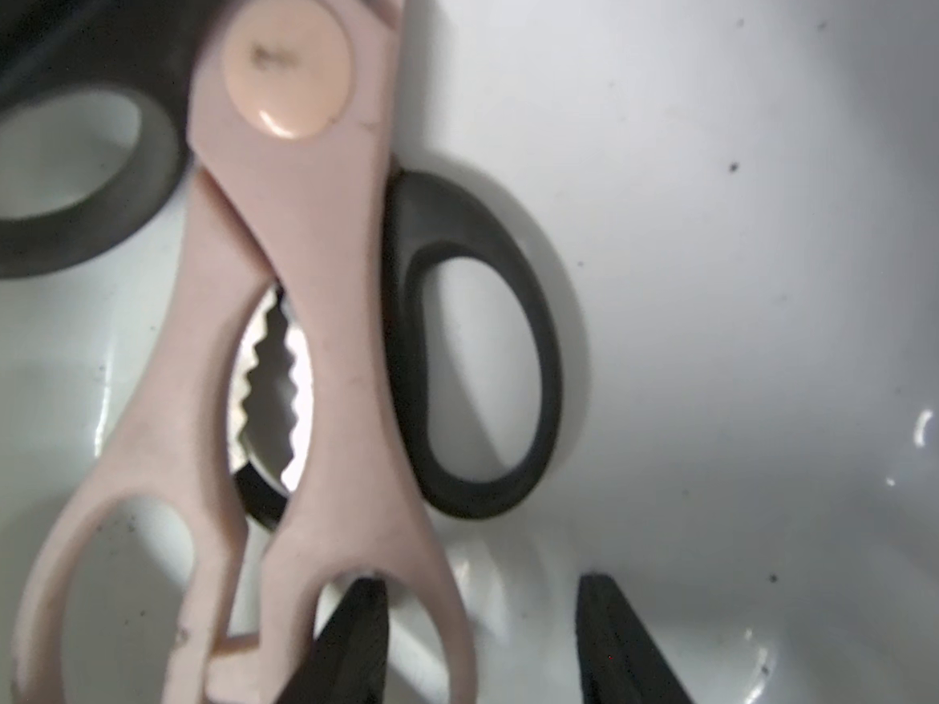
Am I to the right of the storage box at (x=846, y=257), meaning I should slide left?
no
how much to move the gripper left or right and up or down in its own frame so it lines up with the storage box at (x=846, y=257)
2.3 inches right; 2.3 inches up
